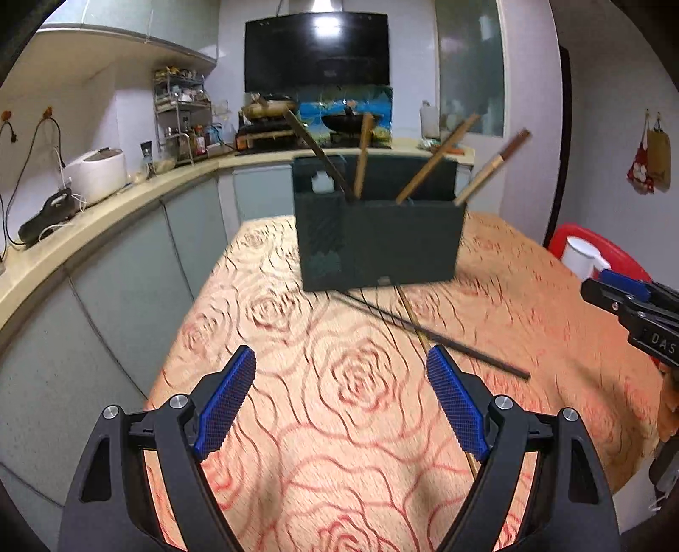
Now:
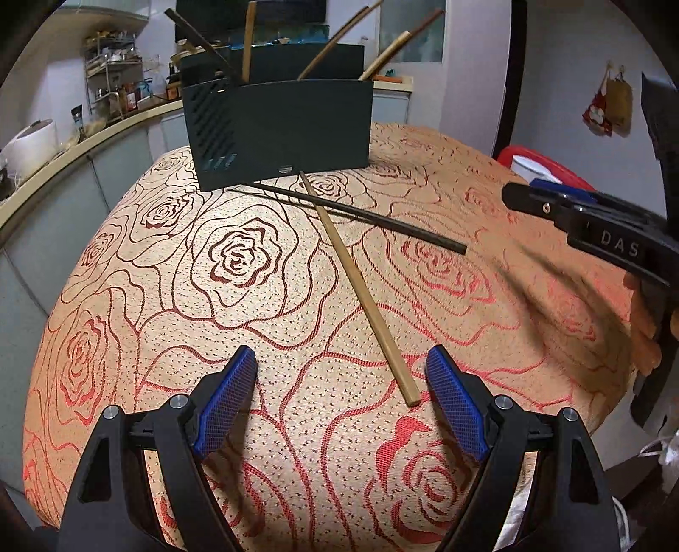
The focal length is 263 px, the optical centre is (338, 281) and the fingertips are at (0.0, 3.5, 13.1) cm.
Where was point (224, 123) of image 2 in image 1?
[336, 237]
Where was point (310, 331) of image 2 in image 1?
[423, 449]
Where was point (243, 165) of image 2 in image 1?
[347, 274]
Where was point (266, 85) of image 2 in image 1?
[378, 207]
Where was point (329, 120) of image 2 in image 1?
[427, 241]
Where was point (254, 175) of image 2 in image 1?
[354, 282]
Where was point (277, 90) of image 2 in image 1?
[387, 212]
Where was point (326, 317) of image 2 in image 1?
[433, 439]
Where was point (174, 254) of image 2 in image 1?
[296, 366]
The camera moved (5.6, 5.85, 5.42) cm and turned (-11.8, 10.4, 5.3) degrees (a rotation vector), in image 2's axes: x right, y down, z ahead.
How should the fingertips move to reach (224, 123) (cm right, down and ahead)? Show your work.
Same point in image 1: (336, 237)
Lens distortion: too large to triangulate
Depth by eye ≈ 21.6 cm
Right of the camera ≈ -11.9 cm
Down from the camera ≈ -16.4 cm
From the fingertips = (right, down, depth) − fingertips = (-11.9, -16.4, 21.6) − (0.0, 3.5, 13.1) = (-11.9, -19.9, 8.5) cm
Is that point where the fingertips would close? no
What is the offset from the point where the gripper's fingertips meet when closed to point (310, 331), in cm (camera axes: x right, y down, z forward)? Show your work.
Same point in image 1: (423, 449)
Lens distortion: too large to triangulate
Depth by eye ≈ 13.7 cm
Right of the camera = (x − centre x) × depth / focal length = (310 − 338) × 13.7 / 263 = -1.5 cm
Down from the camera = (y − centre y) × depth / focal length = (331 − 281) × 13.7 / 263 = 2.6 cm
From the fingertips = (right, down, depth) − fingertips = (-1.5, 2.6, 13.7) − (0.0, 3.5, 13.1) = (-1.5, -0.9, 0.6) cm
Is that point where the fingertips would close? maybe
